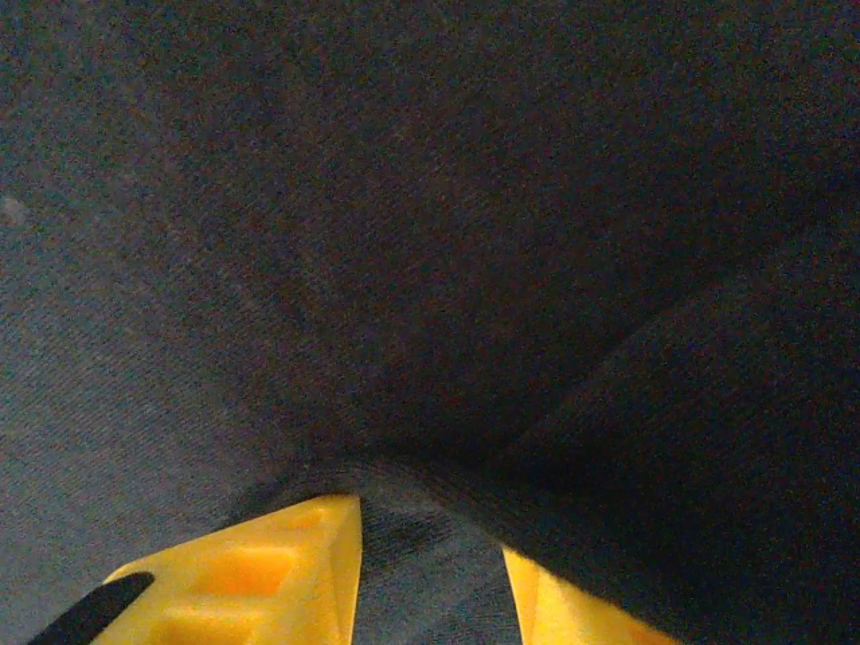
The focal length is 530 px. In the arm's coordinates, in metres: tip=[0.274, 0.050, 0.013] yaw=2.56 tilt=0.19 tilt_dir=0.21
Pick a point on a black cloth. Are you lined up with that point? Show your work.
Black cloth: at (312, 234)
Where the gripper would land: (437, 515)
Offset right in the picture ≈ -0.015 m
Offset up in the picture ≈ 0.054 m
Picture right, in the arm's axes = (cos(yaw), sin(yaw)) = (cos(2.56), sin(2.56)) = (-0.836, 0.549)
Picture up, in the arm's axes = (-sin(yaw), cos(yaw)) = (-0.549, -0.836)
Move = offset right × picture right + offset up × picture up = -0.015 × (-0.836, 0.549) + 0.054 × (-0.549, -0.836) = (-0.017, -0.053) m
Goal = tip + move = (0.274, 0.050) + (-0.017, -0.053) = (0.257, -0.003) m
Length of the move = √((-0.017)² + (-0.053)²) = 0.056 m
Lined up (within 0.02 m)? 0.056 ≥ 0.02, so no
